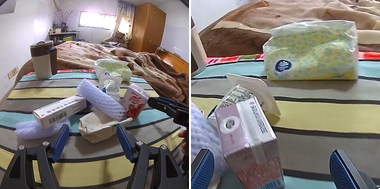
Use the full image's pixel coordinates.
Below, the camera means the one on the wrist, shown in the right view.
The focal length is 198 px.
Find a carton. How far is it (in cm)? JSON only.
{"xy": [249, 147], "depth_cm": 12.4}
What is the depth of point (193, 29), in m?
0.350
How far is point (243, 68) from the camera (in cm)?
35.8
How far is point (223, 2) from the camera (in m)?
1.542
